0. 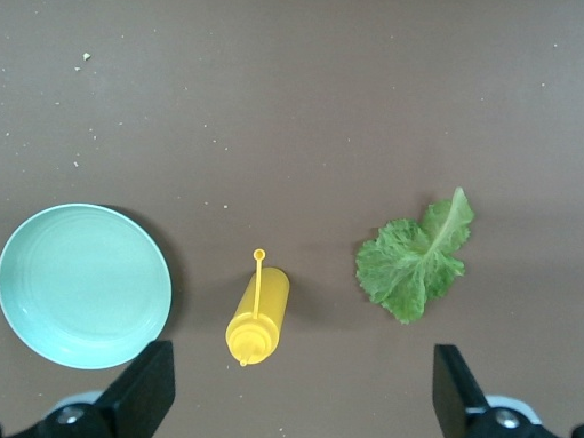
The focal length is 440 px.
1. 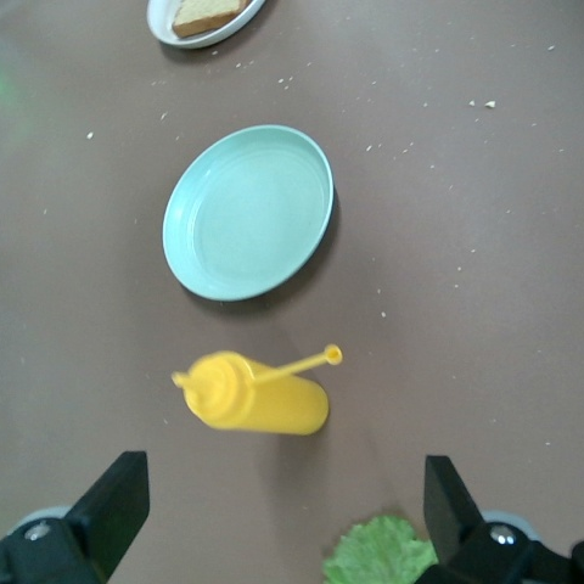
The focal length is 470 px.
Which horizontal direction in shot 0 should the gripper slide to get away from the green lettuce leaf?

Left

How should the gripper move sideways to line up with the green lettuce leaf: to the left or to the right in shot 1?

Right

